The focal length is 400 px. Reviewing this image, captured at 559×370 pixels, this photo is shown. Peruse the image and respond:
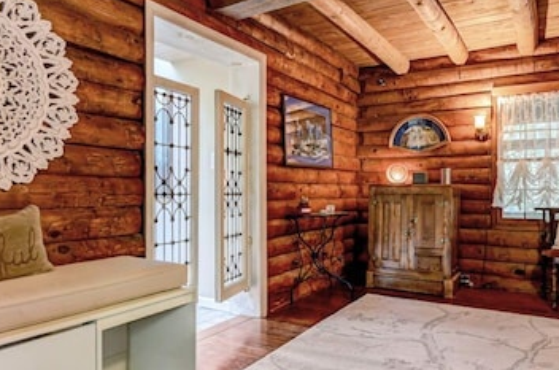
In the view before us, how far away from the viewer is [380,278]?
4.37 meters

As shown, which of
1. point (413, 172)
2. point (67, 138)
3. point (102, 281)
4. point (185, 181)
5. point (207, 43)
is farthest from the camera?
point (413, 172)

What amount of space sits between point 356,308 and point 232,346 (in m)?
1.29

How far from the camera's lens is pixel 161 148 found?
11.5 feet

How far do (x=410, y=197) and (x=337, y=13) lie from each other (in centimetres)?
201

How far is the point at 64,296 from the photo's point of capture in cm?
159

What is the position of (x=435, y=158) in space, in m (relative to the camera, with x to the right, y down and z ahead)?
(1.96, -0.33, 4.77)

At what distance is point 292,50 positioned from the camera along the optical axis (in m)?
4.06

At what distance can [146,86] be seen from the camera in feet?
8.52

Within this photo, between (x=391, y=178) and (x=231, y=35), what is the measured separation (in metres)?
2.68

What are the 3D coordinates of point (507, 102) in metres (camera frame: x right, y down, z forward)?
(2.60, -0.93, 4.31)

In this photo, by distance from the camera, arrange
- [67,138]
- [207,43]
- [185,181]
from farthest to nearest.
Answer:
[185,181]
[207,43]
[67,138]

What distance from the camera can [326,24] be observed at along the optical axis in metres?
4.01

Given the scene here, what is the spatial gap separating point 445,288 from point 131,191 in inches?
125

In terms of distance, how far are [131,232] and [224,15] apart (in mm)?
1780

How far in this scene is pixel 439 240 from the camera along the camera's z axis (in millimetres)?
4038

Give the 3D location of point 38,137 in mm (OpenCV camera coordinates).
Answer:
(-1165, -228, 2091)

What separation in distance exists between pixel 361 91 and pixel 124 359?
4259 millimetres

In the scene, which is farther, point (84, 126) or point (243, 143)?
point (243, 143)

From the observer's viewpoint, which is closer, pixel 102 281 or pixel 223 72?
pixel 102 281

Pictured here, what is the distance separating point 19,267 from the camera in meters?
1.78

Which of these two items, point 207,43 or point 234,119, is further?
point 234,119

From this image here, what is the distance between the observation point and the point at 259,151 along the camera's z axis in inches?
144
